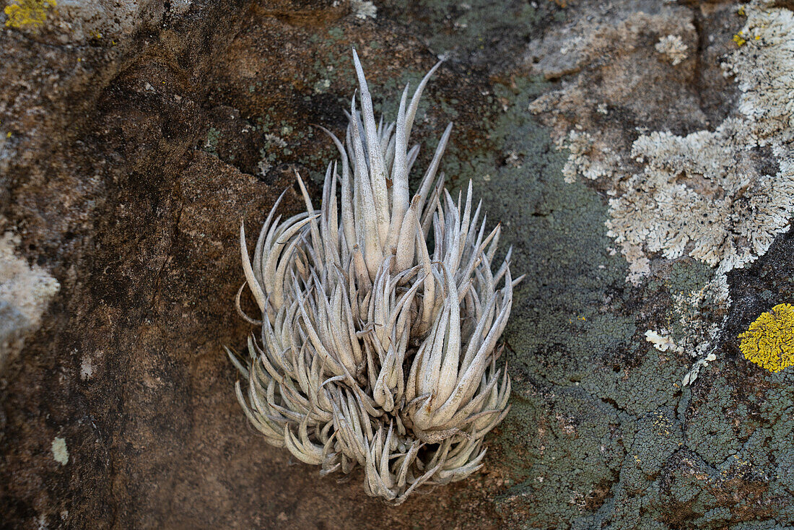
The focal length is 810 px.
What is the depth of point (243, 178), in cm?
23.7
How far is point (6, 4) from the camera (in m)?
0.19
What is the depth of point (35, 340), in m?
0.19
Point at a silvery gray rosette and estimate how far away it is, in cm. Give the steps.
Position in the image: (380, 318)
Edge pixels: (354, 50), (380, 496)
Size in pixels = √((380 - 354)² + (496 - 50)²) = 447 px
Physical size ≈ 12.0 cm
Distance from the camera = focal length · physical size / size in pixels = 810 · 12.0 / 447 = 21.7 cm
